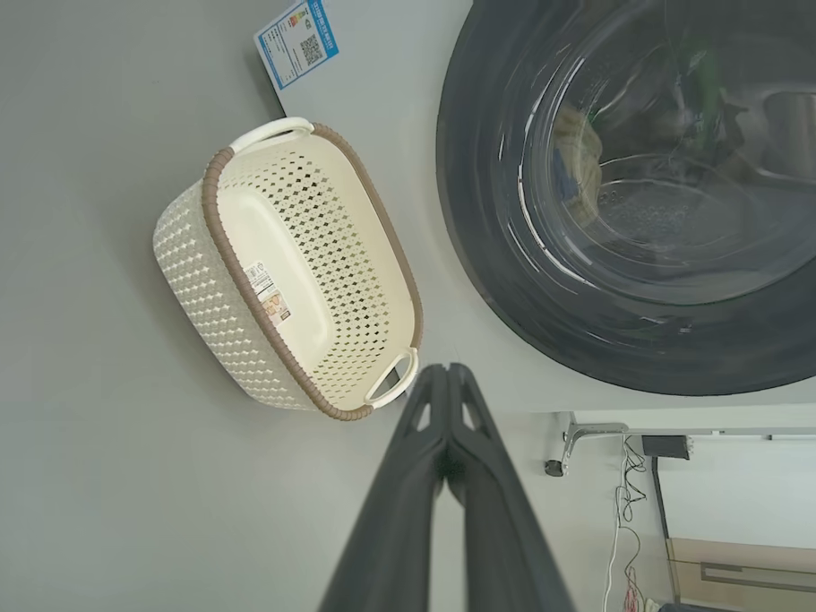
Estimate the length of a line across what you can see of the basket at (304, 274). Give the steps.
Physical size ≈ 23.8 cm
Edge pixels: (200, 333), (391, 227)
Size in the image = √((391 - 200)² + (333 - 227)²) = 218 px
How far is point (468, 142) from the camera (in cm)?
43.8
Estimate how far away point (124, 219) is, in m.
0.40
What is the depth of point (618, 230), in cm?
48.1
